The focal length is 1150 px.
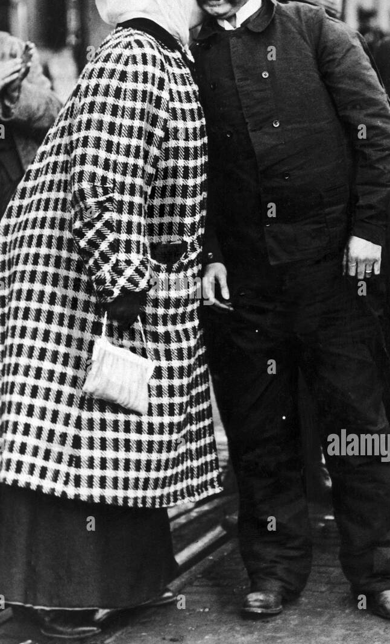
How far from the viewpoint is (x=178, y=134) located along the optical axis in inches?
136

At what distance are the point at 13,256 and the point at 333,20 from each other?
4.12ft

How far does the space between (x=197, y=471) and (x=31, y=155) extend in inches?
63.4

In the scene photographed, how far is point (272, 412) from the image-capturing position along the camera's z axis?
12.5ft

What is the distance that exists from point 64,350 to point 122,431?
0.30 meters

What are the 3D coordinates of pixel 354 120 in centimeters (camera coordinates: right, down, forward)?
(50, -63, 359)

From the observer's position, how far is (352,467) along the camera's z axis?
3.74 m

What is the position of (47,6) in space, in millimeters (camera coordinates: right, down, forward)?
(-579, -1238, 4489)

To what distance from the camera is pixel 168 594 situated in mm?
3917

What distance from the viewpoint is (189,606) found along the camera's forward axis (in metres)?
3.90

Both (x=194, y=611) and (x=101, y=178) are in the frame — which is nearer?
(x=101, y=178)

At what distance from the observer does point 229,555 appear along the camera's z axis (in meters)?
4.33

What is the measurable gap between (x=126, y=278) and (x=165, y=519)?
0.94 meters

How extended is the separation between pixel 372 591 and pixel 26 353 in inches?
54.1

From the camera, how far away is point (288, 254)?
12.0 feet

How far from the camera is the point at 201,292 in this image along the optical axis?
3.72 m

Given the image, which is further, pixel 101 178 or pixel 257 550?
pixel 257 550

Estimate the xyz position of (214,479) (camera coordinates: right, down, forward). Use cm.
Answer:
(6, 52, 380)

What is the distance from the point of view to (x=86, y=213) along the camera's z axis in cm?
326

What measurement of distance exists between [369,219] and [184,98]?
70 centimetres
